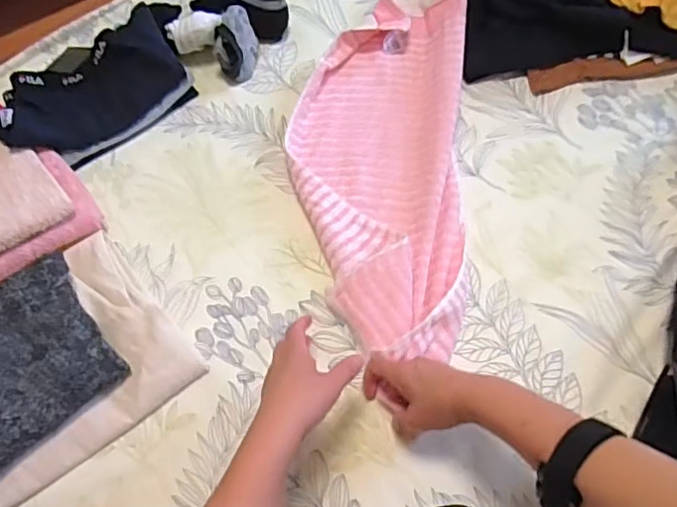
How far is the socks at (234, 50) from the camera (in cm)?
80.4
